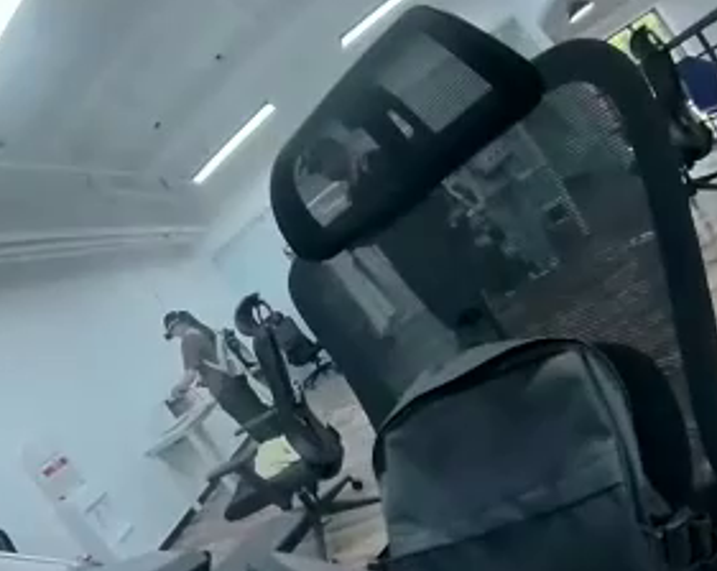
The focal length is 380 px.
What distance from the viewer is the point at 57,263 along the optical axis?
301.3cm

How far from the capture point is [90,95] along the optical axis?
9.742 feet

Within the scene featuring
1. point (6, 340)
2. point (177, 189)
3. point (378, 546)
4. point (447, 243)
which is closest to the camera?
point (447, 243)

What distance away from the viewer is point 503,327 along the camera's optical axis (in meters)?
0.472

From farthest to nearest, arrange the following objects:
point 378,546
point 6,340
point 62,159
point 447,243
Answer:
point 62,159 → point 6,340 → point 378,546 → point 447,243

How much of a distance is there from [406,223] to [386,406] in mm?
257

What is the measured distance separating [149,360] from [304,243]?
3473mm

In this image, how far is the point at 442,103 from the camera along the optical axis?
440 millimetres

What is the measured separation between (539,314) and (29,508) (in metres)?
2.872

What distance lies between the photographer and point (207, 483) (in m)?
2.926

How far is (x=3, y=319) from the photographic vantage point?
221.3cm

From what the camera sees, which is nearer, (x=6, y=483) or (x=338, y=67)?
(x=6, y=483)

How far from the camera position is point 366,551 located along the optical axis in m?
1.380

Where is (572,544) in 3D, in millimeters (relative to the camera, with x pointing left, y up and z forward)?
(-161, -167, 230)

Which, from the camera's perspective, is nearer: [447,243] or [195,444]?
[447,243]

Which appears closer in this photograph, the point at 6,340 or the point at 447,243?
the point at 447,243

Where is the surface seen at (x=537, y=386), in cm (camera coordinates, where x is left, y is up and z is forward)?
(-13.4, -6.9, 28.2)

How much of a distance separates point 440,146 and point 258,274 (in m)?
4.801

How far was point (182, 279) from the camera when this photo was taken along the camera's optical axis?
4.625m

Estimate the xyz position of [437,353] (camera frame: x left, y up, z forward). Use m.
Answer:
(-0.105, -0.086, 0.515)

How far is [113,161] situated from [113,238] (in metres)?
1.128

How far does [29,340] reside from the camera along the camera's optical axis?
2.317 metres

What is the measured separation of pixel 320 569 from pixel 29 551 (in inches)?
110.80
